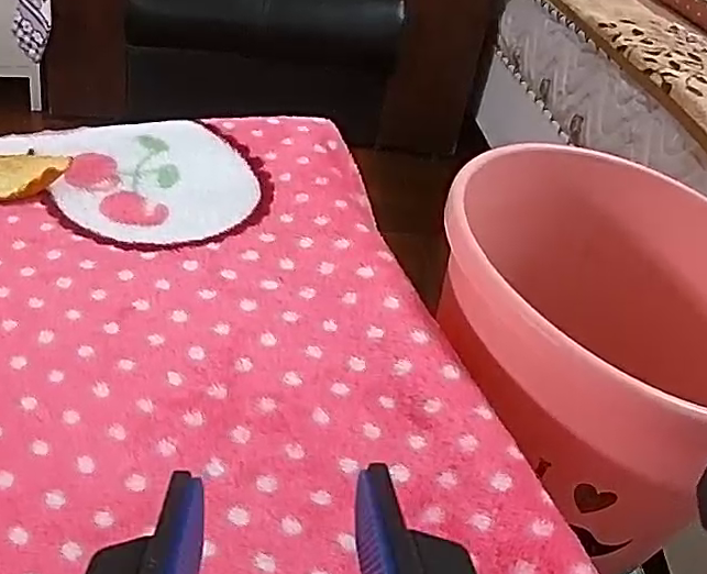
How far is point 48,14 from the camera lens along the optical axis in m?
1.157

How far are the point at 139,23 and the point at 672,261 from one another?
111.6 cm

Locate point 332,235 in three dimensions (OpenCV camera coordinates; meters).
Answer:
(-0.010, -0.024, 0.320)

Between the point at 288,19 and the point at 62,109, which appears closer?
the point at 288,19

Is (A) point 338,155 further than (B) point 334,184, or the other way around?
(A) point 338,155

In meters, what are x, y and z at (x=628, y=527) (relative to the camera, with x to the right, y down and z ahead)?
(0.133, 0.111, 0.289)

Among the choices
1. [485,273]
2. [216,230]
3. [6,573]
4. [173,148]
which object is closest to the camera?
[6,573]

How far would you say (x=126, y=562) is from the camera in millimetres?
89

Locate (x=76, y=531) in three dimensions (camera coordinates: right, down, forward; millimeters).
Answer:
(-85, 76, 188)

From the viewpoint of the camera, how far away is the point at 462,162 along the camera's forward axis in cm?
145.9

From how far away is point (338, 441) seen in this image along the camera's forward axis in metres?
0.235

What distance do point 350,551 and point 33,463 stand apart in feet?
0.358

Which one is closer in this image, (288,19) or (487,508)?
(487,508)

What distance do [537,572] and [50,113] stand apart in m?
1.457

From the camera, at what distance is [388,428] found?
24.4 centimetres

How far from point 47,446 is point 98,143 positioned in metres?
0.192

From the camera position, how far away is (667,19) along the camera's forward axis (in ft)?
3.250

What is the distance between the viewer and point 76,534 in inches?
7.37

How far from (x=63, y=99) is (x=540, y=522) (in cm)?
137.3

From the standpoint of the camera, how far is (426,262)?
46.46 inches

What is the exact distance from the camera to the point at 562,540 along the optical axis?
8.14 inches

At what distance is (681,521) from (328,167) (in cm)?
26.1

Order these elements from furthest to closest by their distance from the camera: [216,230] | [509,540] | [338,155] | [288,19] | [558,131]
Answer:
[288,19], [558,131], [338,155], [216,230], [509,540]
